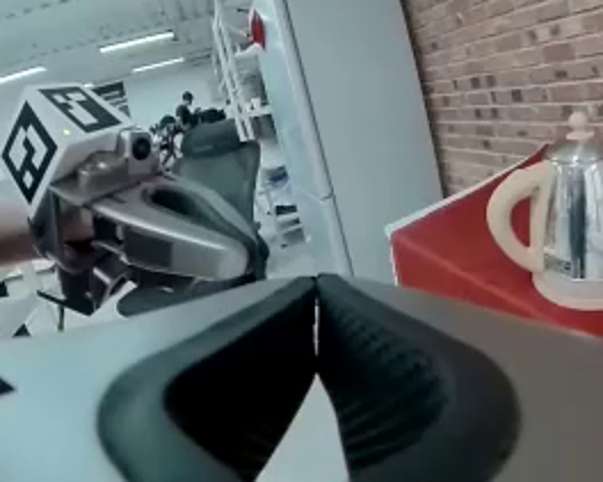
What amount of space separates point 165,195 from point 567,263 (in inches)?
18.05

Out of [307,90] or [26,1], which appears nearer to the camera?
[307,90]

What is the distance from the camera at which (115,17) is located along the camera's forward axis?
11.757 feet

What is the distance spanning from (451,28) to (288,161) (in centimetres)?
91.4

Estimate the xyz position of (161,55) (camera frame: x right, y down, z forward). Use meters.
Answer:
(-2.088, -2.509, 4.251)

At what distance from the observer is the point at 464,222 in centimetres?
69.5

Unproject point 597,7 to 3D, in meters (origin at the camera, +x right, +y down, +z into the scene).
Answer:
(0.732, -0.492, 0.534)

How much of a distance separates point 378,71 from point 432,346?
52.32 inches

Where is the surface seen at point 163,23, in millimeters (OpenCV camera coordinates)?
(-2014, -2867, 3953)

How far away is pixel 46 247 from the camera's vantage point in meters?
0.21

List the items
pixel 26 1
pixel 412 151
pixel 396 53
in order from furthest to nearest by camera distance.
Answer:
pixel 26 1 → pixel 412 151 → pixel 396 53

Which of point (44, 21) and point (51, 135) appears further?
point (44, 21)

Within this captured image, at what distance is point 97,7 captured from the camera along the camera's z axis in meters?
3.30

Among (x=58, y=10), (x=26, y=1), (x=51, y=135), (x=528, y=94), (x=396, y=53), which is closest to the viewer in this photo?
(x=51, y=135)

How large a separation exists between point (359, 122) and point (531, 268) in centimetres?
94.4

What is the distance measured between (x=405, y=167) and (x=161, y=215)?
4.207 ft

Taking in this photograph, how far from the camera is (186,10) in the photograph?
12.593 ft

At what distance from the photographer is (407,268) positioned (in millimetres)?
738

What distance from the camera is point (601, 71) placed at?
2.034ft

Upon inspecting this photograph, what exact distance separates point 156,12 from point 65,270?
4.96 metres

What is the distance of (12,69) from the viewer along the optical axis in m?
3.67

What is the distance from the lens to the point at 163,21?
3.93 metres
